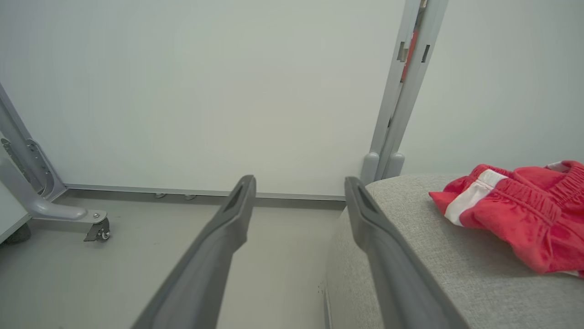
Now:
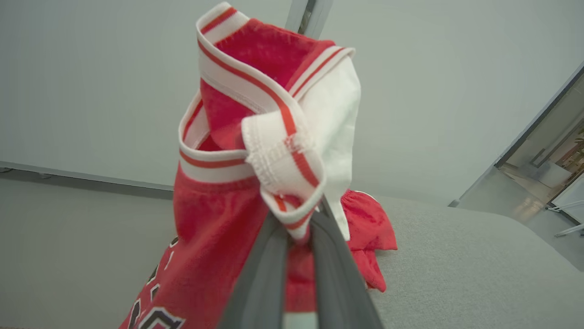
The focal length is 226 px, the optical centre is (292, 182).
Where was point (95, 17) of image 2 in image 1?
[220, 62]
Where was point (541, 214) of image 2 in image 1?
out of view
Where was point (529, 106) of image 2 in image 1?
out of view
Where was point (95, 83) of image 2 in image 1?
[227, 122]
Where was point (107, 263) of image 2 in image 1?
[261, 285]
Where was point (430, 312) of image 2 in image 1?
out of view
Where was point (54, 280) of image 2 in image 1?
[222, 304]
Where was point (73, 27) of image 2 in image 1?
[204, 77]
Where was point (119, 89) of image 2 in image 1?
[246, 122]
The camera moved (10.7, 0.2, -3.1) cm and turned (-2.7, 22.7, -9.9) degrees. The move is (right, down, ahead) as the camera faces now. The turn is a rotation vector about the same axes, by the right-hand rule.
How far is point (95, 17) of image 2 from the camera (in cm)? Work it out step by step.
Match in image 1: (220, 62)
Lens distortion: too large to triangulate
Depth by eye ≈ 43.4 cm
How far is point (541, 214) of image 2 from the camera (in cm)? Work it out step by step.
Match in image 1: out of view, so can't triangulate
Depth by eye ≈ 206.3 cm
